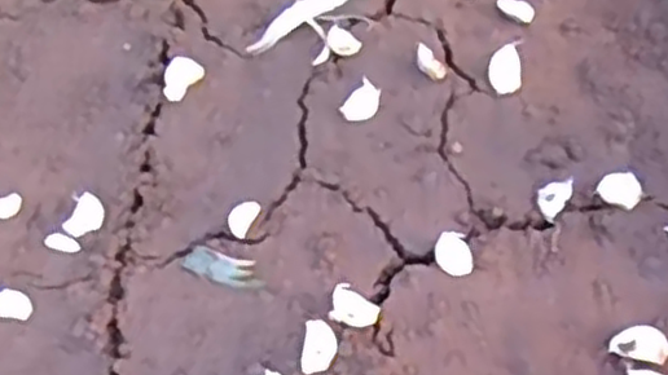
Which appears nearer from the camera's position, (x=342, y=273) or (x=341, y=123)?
(x=342, y=273)

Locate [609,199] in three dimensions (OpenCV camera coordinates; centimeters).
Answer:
(21.5, 0.9, 70.5)

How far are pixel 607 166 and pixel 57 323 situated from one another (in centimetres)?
44.4

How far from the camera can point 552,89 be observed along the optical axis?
2.523 ft

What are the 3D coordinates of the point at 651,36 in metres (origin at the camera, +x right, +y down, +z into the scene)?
(0.282, -0.134, 0.805)

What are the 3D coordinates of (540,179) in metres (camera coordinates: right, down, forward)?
(0.161, -0.007, 0.710)

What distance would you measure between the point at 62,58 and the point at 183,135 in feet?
0.502

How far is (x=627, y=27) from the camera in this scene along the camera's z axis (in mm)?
819

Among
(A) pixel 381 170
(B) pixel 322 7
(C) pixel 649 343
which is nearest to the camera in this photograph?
(C) pixel 649 343

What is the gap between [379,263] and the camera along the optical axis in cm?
68.2

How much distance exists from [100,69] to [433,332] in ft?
1.290

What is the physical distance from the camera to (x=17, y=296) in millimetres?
712

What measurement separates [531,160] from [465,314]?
143 millimetres

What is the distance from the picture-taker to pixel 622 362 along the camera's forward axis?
63.3 cm

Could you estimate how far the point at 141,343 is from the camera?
67.5 centimetres

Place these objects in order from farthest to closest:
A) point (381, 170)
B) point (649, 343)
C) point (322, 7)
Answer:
point (322, 7), point (381, 170), point (649, 343)

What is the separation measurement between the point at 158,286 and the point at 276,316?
9.9 cm

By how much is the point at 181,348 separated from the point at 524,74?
36.2cm

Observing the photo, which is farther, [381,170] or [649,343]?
[381,170]

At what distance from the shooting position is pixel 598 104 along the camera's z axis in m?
0.766

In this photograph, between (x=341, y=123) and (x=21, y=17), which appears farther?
(x=21, y=17)

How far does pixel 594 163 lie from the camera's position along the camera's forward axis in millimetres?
722

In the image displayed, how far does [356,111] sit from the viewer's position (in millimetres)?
753
